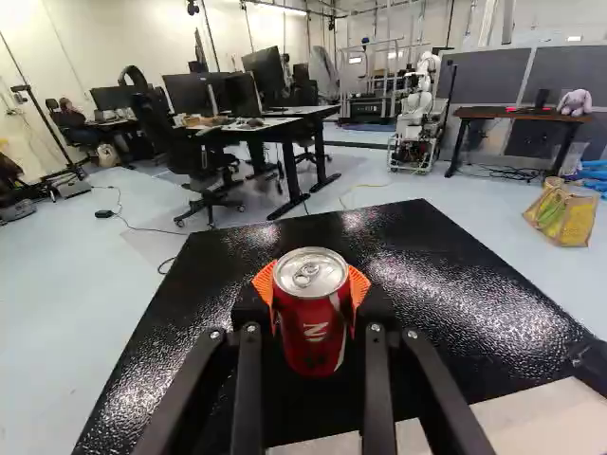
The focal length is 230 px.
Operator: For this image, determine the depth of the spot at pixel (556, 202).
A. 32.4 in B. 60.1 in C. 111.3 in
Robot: B. 60.1 in
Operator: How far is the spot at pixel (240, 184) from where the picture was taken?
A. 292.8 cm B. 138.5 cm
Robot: A. 292.8 cm
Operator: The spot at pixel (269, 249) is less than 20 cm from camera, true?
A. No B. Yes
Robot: A. No
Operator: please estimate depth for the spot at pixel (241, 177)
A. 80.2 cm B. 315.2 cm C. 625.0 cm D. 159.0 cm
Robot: B. 315.2 cm
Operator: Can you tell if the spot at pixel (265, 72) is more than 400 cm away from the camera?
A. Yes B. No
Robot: B. No
